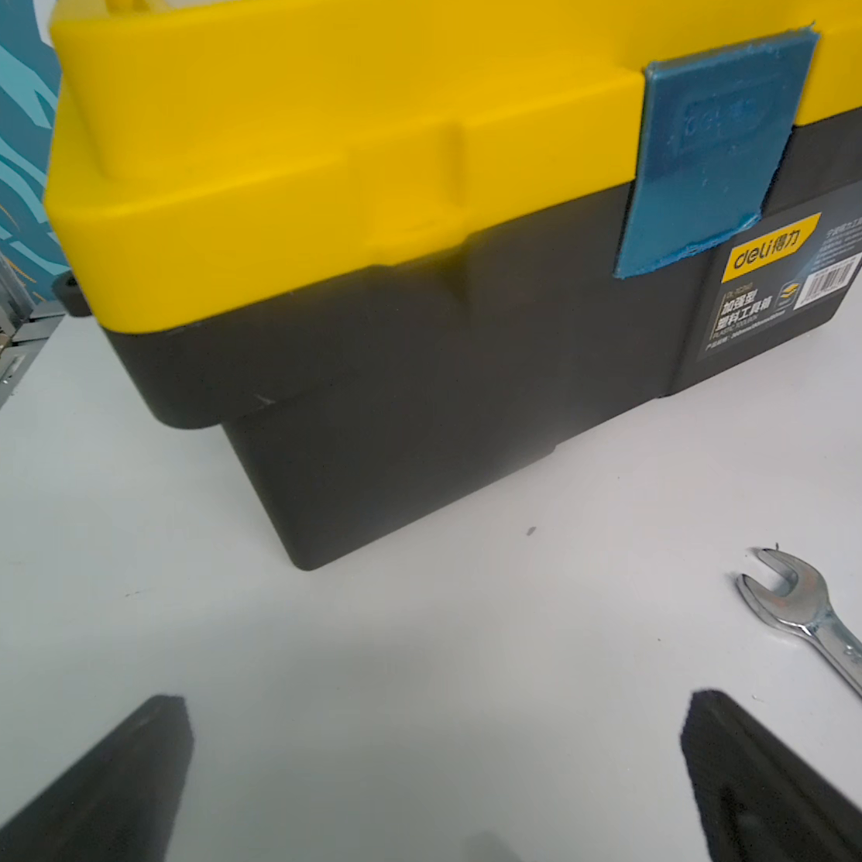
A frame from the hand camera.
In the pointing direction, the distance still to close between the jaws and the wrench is 3.1 in.
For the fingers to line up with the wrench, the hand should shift 5.3 in right.
